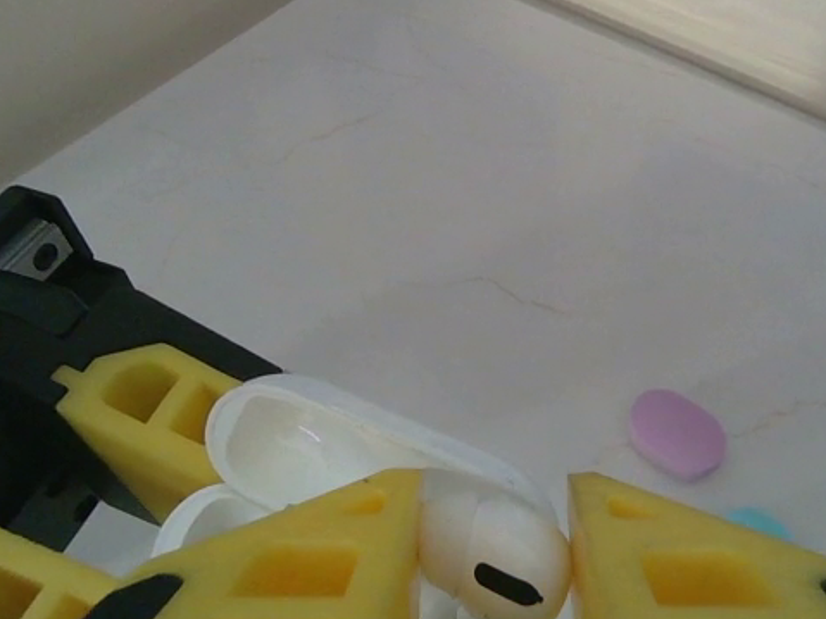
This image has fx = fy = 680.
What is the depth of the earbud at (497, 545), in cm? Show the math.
Physical size ≈ 1.6 cm
Opposite edges: (465, 610), (520, 499)
Apparent size = √((520 − 465)² + (610 − 499)²) = 124 px
Distance from the camera = focal length × physical size / apparent size = 680 × 1.6 / 124 = 8.8 cm
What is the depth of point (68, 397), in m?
0.123
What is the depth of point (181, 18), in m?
0.708
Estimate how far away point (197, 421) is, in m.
0.129
